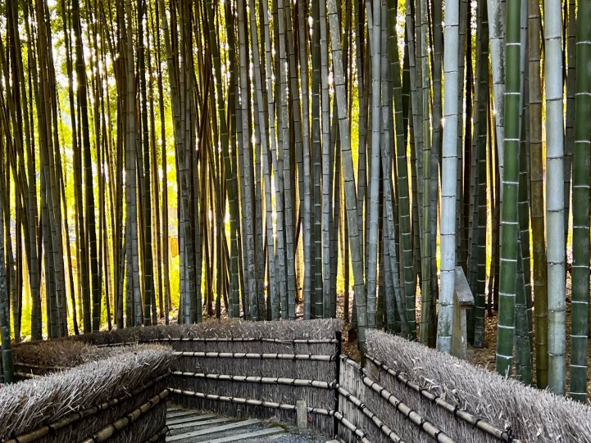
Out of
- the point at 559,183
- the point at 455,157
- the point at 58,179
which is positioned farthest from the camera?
the point at 58,179

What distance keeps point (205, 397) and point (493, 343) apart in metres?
1.81

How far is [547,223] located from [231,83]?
11.1 ft

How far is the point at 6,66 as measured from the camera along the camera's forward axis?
18.5 feet

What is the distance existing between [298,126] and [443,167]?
184 cm

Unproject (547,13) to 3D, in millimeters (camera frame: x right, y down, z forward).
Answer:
(719, -598, 2257)

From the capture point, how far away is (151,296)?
20.2 feet

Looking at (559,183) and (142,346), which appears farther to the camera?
(142,346)

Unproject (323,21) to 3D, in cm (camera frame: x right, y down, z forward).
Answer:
(16, -116, 447)

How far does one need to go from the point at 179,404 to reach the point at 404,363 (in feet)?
7.59

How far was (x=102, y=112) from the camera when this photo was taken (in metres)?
6.33

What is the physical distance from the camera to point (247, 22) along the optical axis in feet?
15.5

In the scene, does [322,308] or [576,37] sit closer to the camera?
[576,37]

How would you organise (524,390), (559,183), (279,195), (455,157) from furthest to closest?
(279,195) → (455,157) → (559,183) → (524,390)

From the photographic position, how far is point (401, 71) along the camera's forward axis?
4.61m

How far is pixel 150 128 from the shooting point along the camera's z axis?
6.56 m

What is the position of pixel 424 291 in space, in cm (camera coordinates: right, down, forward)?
(60, 33, 370)

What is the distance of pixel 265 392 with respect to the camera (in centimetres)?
404

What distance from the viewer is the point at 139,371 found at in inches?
106

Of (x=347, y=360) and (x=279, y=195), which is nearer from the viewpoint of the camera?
(x=347, y=360)

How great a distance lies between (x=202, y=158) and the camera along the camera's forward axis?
21.7 feet

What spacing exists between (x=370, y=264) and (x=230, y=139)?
2087 millimetres

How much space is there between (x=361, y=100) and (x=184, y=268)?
1720 mm
